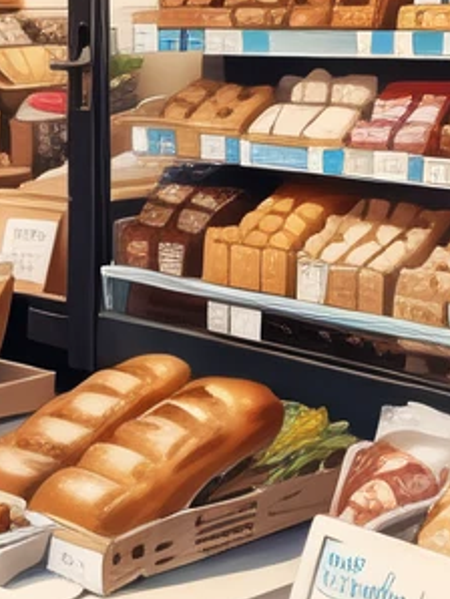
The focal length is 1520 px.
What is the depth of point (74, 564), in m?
2.50
